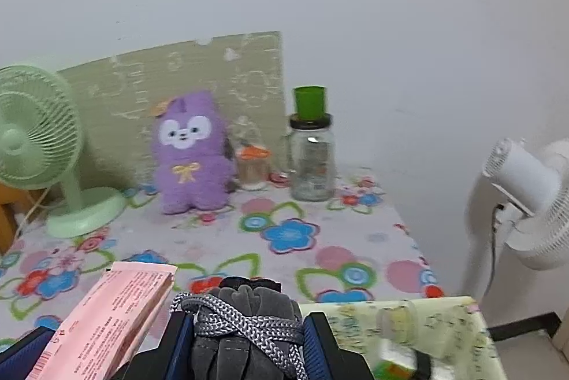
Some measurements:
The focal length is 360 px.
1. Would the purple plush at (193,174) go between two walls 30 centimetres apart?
Yes.
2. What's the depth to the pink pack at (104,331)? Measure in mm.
126 millimetres.
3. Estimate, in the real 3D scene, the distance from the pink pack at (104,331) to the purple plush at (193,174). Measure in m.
0.485 metres.
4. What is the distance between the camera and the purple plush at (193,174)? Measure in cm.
59.0 centimetres.
